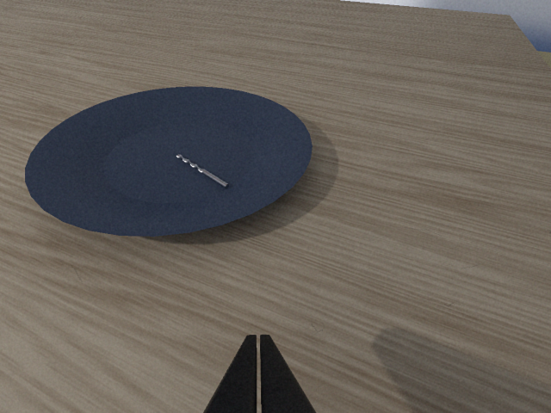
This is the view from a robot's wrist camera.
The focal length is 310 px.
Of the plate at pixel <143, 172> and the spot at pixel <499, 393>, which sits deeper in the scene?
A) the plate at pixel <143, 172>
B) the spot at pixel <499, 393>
A) the plate at pixel <143, 172>
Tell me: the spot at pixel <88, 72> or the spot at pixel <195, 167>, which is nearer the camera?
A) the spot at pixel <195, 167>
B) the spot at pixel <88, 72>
A) the spot at pixel <195, 167>
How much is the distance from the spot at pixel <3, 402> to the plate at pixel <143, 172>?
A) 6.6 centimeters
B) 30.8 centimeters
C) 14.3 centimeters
C) 14.3 centimeters
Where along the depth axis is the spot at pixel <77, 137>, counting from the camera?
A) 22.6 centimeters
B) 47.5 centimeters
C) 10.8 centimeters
A) 22.6 centimeters
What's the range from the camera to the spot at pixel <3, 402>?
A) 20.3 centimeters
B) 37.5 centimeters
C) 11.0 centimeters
C) 11.0 centimeters
